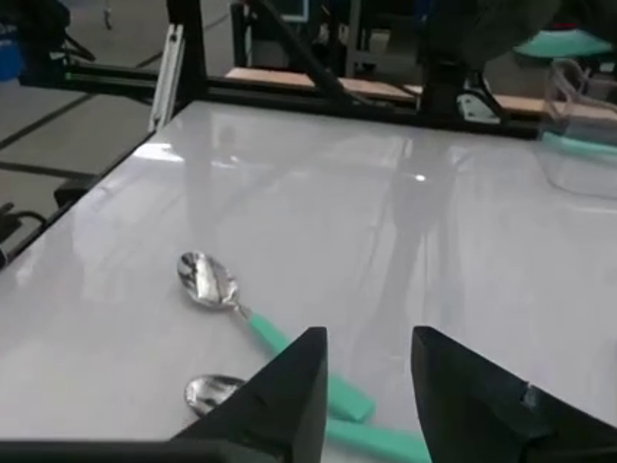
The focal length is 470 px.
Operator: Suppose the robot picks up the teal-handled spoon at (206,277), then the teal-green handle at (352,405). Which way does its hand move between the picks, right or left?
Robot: Right.
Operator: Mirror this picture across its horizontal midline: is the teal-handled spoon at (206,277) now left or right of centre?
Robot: Left.
